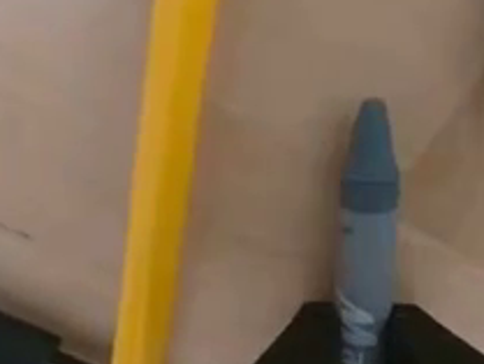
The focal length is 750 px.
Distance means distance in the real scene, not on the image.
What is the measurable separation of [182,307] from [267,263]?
1.4 cm

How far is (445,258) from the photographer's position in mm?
103

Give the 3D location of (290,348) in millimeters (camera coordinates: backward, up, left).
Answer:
(-88, -20, -6)

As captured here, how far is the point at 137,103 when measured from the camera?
0.10m

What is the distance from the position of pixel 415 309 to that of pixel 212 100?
39 mm

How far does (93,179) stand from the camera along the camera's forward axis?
4.04 inches

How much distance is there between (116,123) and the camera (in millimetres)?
100

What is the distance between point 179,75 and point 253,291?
0.113 feet

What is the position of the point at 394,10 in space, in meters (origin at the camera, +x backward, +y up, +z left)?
(-0.091, 0.021, -0.019)

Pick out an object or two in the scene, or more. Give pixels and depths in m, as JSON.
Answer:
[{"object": "grey crayon", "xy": [360, 211], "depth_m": 0.097}, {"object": "yellow pencil", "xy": [179, 107], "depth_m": 0.090}]

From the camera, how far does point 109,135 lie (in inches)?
3.95

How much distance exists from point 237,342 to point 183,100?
0.04 meters

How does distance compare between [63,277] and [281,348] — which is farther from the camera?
[63,277]

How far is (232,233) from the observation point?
4.08 inches

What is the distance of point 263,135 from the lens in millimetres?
98

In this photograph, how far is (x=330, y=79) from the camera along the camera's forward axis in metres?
0.10
